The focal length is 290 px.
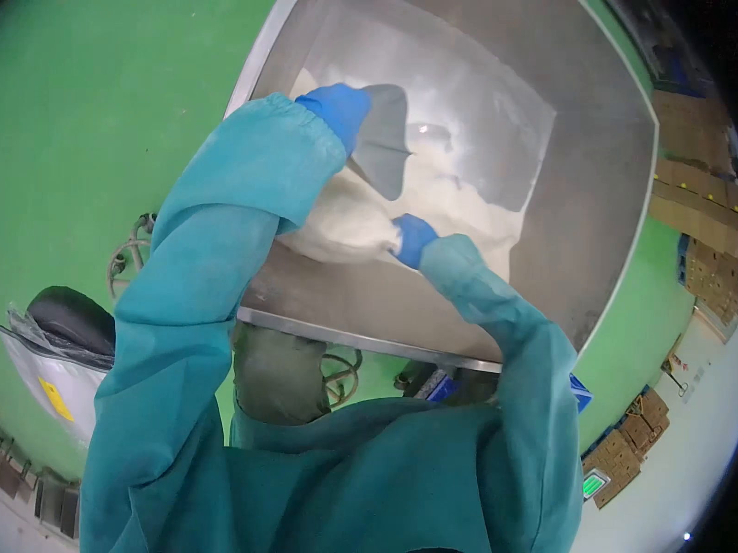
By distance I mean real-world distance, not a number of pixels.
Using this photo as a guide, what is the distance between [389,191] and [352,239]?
86 mm

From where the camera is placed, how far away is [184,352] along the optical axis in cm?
18.4

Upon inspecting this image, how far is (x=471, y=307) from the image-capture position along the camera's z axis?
403mm

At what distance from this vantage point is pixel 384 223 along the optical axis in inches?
17.51

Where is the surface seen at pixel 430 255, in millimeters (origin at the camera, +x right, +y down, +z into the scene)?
(91, -31, 416)

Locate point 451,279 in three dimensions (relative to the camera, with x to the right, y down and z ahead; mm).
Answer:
(121, 4, 408)

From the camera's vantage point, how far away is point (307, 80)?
1.650ft

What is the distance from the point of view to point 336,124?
0.762 ft

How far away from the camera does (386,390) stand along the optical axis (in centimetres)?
103.7

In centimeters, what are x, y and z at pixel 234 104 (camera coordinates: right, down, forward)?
(-11.0, -15.2, 19.3)

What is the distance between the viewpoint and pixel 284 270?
414 mm

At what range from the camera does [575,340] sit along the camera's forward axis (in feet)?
1.69

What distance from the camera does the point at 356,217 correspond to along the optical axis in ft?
1.35
